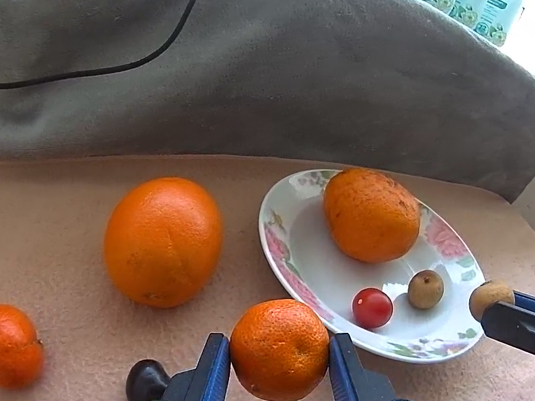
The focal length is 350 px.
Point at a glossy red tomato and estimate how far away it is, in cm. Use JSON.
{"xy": [373, 307], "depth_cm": 20.6}
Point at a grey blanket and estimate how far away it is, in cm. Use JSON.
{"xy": [297, 56], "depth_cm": 22.3}
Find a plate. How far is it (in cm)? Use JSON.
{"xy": [316, 273], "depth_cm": 23.0}
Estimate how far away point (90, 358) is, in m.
0.156
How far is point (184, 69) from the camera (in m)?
0.208
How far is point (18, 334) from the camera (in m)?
0.123
